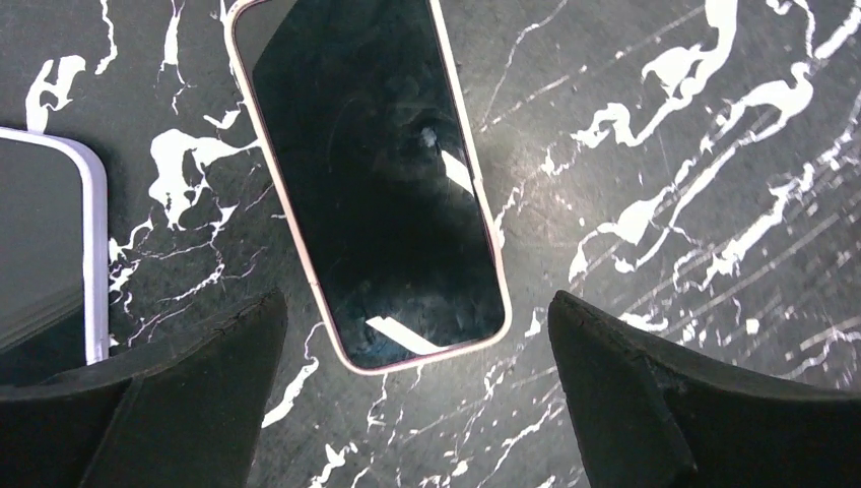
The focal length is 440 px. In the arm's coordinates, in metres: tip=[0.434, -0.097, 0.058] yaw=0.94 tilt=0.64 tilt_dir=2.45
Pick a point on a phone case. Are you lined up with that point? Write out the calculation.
Phone case: pixel (435, 353)
Going straight down, the gripper lands at: (413, 277)
Offset right in the picture ≈ 0.009 m
Offset up in the picture ≈ -0.034 m
Picture right, in the arm's axes = (cos(yaw), sin(yaw)) = (cos(0.94), sin(0.94)) = (0.590, 0.808)
Picture up, in the arm's axes = (-sin(yaw), cos(yaw)) = (-0.808, 0.590)
Move = offset right × picture right + offset up × picture up = 0.009 × (0.590, 0.808) + (-0.034) × (-0.808, 0.590) = (0.033, -0.013) m
New position = tip + move = (0.434, -0.097) + (0.033, -0.013) = (0.467, -0.110) m
Distance to move = √(0.033² + (-0.013)²) = 0.035 m
Lined up (within 0.02 m)? 0.035 ≥ 0.02, so no
